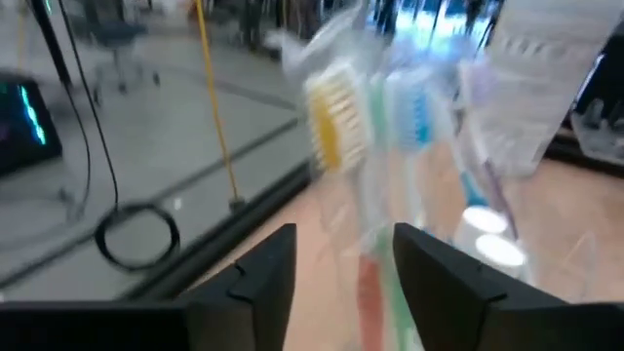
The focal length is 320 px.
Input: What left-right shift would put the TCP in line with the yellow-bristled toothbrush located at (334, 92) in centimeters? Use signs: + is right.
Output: -0.3
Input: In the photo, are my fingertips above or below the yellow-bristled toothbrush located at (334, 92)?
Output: below
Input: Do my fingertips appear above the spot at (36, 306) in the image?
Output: yes
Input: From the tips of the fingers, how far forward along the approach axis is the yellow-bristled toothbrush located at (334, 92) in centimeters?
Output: 1.1
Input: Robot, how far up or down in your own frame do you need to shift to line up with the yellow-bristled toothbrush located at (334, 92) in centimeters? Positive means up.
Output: 4.7
